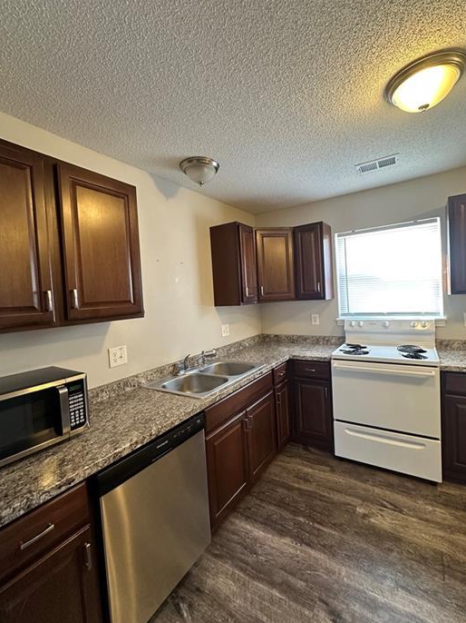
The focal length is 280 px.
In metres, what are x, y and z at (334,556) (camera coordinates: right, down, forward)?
(0.58, 1.39, 1.63)

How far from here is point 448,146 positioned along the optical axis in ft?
6.48

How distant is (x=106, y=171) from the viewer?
6.31 ft

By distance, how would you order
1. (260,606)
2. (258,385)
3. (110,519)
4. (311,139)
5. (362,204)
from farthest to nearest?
(362,204), (258,385), (311,139), (260,606), (110,519)

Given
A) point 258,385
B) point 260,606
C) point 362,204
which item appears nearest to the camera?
point 260,606

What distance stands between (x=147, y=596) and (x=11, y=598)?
2.11 feet

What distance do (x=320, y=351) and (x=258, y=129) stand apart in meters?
1.99

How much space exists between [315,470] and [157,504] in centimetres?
152

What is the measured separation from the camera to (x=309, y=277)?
291 cm

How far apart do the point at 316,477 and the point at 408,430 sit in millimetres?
807

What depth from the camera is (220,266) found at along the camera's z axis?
2.77 metres

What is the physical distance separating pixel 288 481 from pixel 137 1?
2.83 m

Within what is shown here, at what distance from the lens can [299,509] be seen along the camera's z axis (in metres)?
1.99

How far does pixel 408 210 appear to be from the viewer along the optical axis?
263cm

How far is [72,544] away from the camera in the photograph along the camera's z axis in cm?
106

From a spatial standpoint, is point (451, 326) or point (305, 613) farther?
point (451, 326)

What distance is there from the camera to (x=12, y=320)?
1211 mm

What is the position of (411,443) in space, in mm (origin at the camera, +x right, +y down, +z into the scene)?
(1378, 1013, 2164)

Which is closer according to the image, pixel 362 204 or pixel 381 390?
pixel 381 390

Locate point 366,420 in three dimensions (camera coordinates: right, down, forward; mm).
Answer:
(1116, 903, 2340)

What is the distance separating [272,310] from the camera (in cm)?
350

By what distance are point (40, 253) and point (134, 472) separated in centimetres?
106
